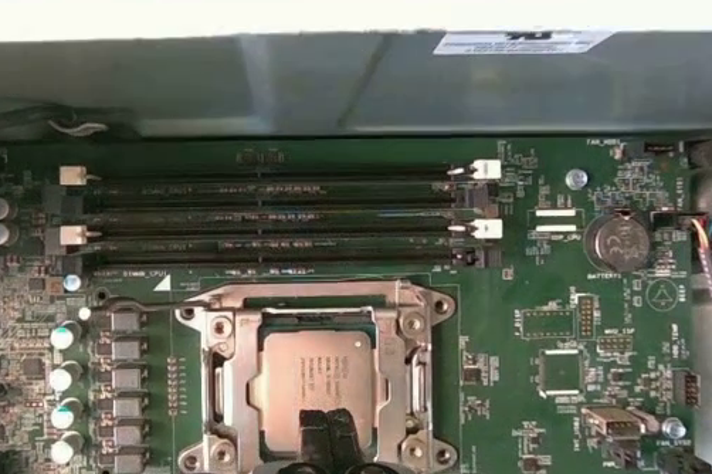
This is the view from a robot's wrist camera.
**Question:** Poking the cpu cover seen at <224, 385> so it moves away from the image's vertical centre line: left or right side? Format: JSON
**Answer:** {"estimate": "right"}

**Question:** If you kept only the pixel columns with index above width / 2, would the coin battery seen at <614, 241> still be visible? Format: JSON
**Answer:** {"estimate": "yes"}

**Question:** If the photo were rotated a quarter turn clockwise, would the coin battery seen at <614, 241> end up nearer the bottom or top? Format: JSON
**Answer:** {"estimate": "bottom"}

